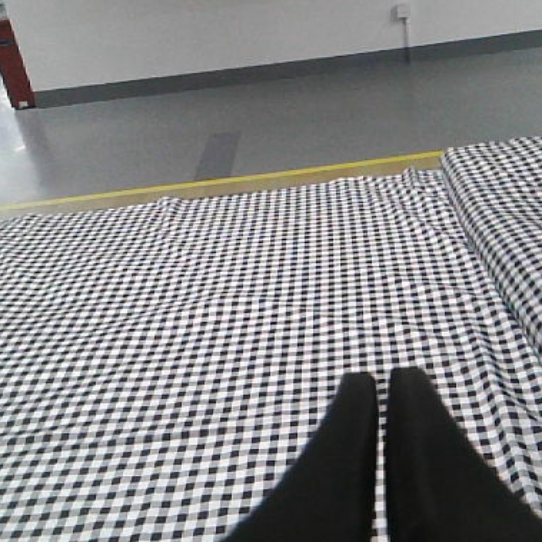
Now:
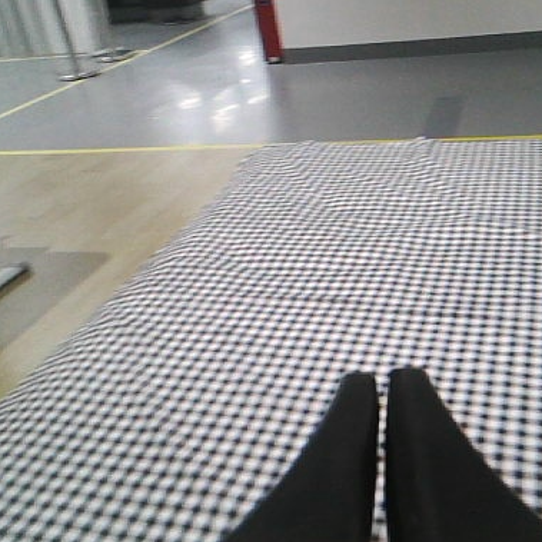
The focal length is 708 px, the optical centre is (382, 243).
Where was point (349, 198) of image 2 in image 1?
[71, 285]
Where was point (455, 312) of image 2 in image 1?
[186, 430]
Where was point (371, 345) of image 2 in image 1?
[74, 500]
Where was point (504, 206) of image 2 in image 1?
[254, 275]
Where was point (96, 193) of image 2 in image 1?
out of view
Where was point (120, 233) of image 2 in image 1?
out of view
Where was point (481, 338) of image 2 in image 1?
[215, 462]
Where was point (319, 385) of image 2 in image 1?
out of view
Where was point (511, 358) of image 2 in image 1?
[248, 485]
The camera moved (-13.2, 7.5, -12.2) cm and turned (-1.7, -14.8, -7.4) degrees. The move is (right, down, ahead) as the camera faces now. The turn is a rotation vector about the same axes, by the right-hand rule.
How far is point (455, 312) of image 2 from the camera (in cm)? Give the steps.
Same point in image 1: (186, 430)
Lens distortion: small
Corrected for the turn = (186, 430) rotated by (1.7, 14.8, 7.4) degrees = (354, 387)
Parallax in x = 354 − 455 = -101 px
Pixels from centre = 354 − 382 = -28 px
Depth = (focal length × move right − pixels from centre × move ahead) ÷ parallax = (708 × (-13.2) − (-28) × (-12.2)) ÷ (-101) = (-9345.6 − 341.6) ÷ (-101) = -9687.2 ÷ (-101) = 95.9 cm
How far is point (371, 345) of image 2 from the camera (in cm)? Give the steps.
Same point in image 1: (74, 500)
Lens distortion: small
Corrected for the turn = (74, 500) rotated by (1.7, 14.8, 7.4) degrees = (249, 431)
Parallax in x = 249 − 371 = -122 px
Pixels from centre = 249 − 382 = -133 px
Depth = (focal length × move right − pixels from centre × move ahead) ÷ parallax = (708 × (-13.2) − (-133) × (-12.2)) ÷ (-122) = (-9345.6 − 1622.6) ÷ (-122) = -10968.2 ÷ (-122) = 89.9 cm
